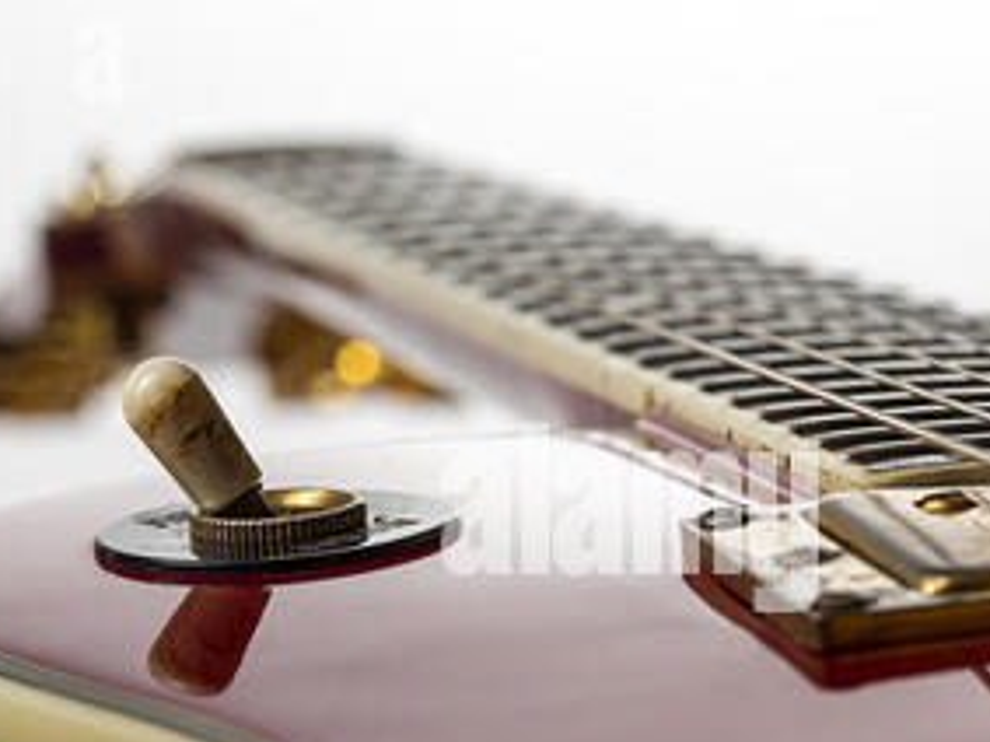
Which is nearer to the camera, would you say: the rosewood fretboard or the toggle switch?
the toggle switch
